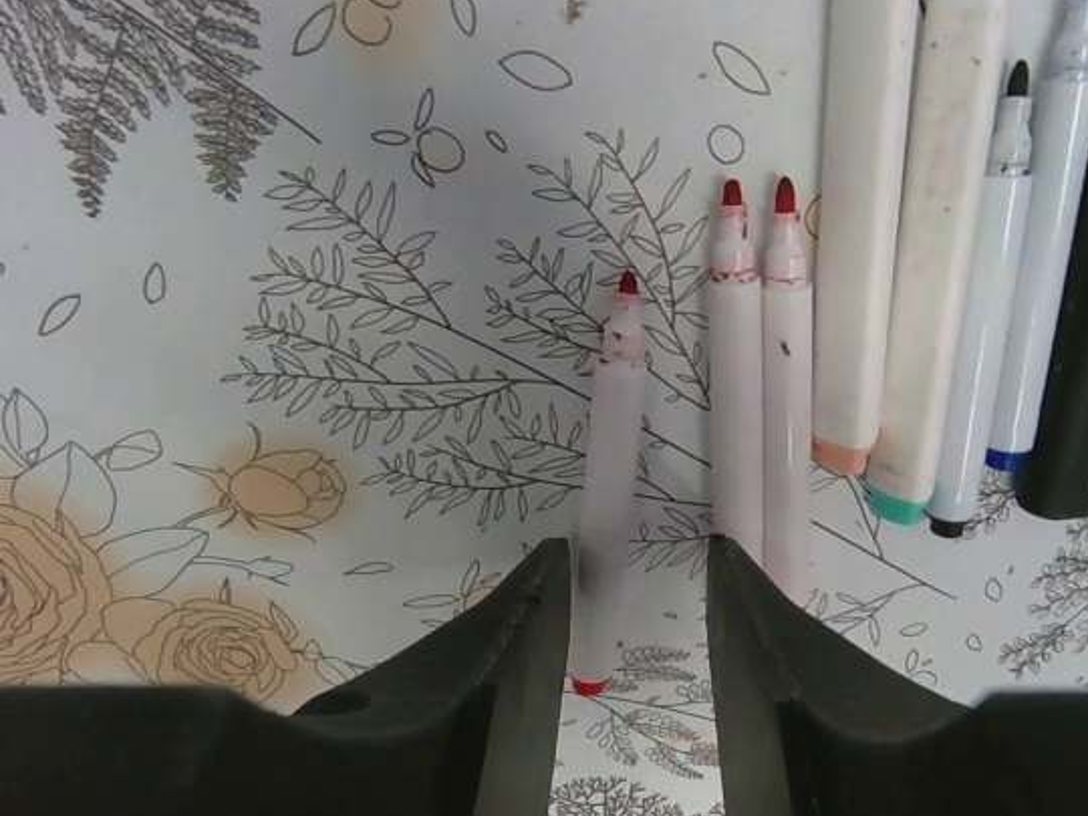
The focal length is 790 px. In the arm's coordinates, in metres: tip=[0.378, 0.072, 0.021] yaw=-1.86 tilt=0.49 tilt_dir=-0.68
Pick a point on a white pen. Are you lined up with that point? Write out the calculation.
White pen: at (1004, 206)
Spot straight below the gripper: (633, 540)
Error right in the image ≈ 0.062 m
Error up in the image ≈ 0.062 m
Image right, in the arm's axes = (cos(yaw), sin(yaw)) = (cos(-1.86), sin(-1.86)) = (-0.285, -0.958)
Image up, in the arm's axes = (-sin(yaw), cos(yaw)) = (0.958, -0.285)
Move = error right × image right + error up × image up = 0.062 × (-0.285, -0.958) + 0.062 × (0.958, -0.285) = (0.042, -0.077) m
Target = tip + move = (0.378, 0.072) + (0.042, -0.077) = (0.420, -0.005) m
Distance to move = √(0.042² + (-0.077)²) = 0.088 m
Lined up (within 0.02 m)? 0.088 ≥ 0.02, so no
